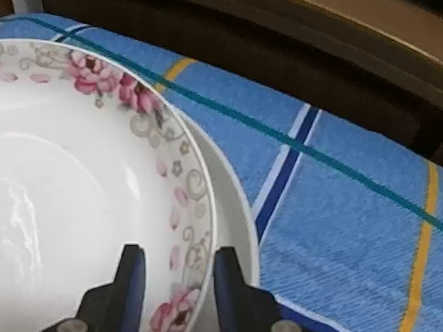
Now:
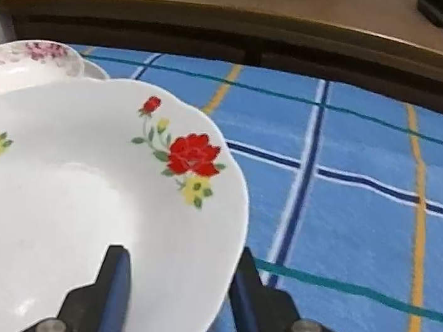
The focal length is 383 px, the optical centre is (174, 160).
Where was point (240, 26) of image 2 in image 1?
[437, 93]
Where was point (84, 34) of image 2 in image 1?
[155, 18]
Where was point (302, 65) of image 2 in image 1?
out of view
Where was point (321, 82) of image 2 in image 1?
out of view
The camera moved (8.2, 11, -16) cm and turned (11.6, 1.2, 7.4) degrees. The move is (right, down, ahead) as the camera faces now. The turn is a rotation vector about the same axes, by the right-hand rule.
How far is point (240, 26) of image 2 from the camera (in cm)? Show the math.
In image 1: (437, 93)
Lens distortion: too large to triangulate
Estimated depth ≈ 35.2 cm
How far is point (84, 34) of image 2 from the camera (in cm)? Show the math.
In image 1: (155, 18)
Lens distortion: too large to triangulate
Estimated depth ≈ 44.6 cm
